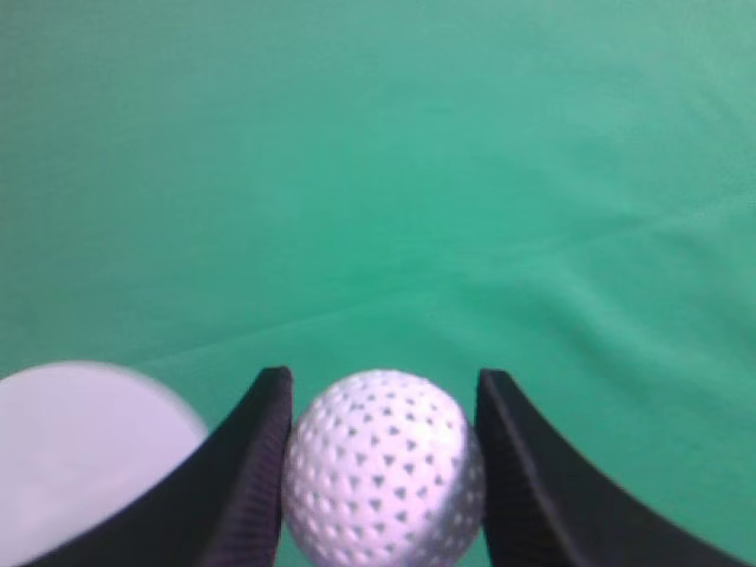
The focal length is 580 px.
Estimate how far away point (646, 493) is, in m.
0.245
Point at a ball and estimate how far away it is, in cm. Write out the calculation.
Location: (384, 466)
Endpoints: (286, 468), (482, 468)
Size in pixels = 482 - 286 = 196 px
Real size ≈ 3.4 cm
Depth = focal length · real size / size in pixels = 580 · 3.4 / 196 = 10.1 cm
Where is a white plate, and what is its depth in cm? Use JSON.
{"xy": [83, 454], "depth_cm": 24.8}
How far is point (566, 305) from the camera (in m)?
0.241
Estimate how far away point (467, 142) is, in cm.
23.8
